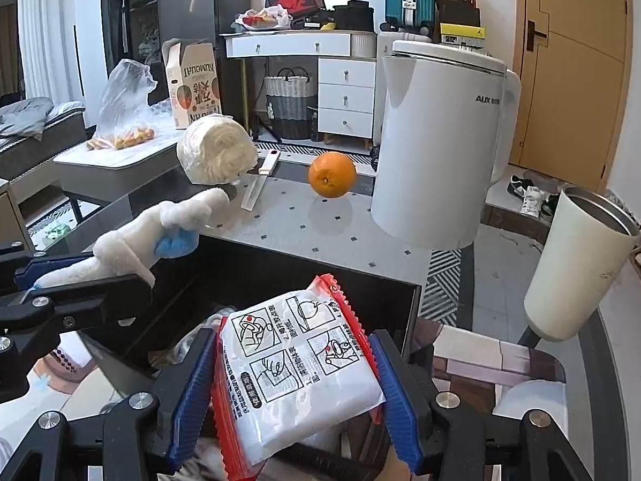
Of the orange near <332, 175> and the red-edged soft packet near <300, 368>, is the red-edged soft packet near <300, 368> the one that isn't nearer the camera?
No.
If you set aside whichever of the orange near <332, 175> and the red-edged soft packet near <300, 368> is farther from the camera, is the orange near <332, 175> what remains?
No.
